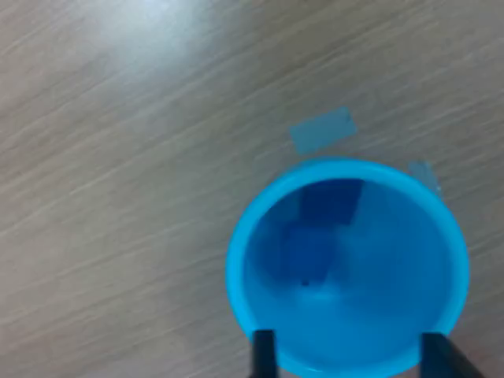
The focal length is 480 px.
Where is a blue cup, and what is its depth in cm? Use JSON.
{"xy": [347, 261], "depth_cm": 27.0}
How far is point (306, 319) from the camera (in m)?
0.251
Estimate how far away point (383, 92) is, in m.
0.256
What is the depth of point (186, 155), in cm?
27.1
